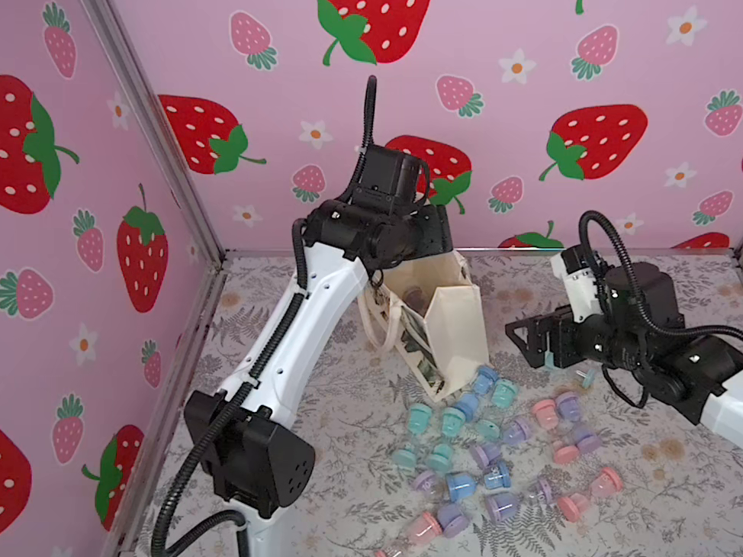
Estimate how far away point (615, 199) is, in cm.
117.7
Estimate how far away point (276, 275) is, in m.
1.202
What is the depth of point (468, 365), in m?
1.019
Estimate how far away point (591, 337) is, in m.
0.669
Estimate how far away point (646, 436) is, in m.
0.962
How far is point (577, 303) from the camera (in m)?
0.692
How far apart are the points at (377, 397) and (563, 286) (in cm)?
45.8
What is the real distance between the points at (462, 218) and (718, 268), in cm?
56.8
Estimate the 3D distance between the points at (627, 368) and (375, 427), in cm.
49.2
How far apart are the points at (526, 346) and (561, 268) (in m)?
0.108
